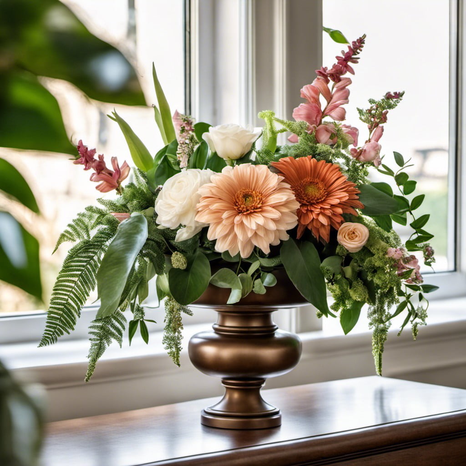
Question: Quick question, how long is the bronze urn vase?
A) 63.4cm B) 18.7cm C) 34.4cm
Answer: B)

Question: Measure the green leaf at [119, 262] for me, longest side.
A) 6.1cm B) 11.3cm
Answer: B)

Question: Estimate depth: the orange gerbera daisy at [246, 209].
A) 72.4cm B) 110.3cm
Answer: B)

Question: Find the true width of the bronze urn vase.
A) 5.9cm B) 27.8cm C) 60.4cm D) 12.8cm
Answer: D)

Question: Can the hand, opened 20cm, get around the orange gerbera daisy at [246, 209]?
A) No B) Yes
Answer: B)

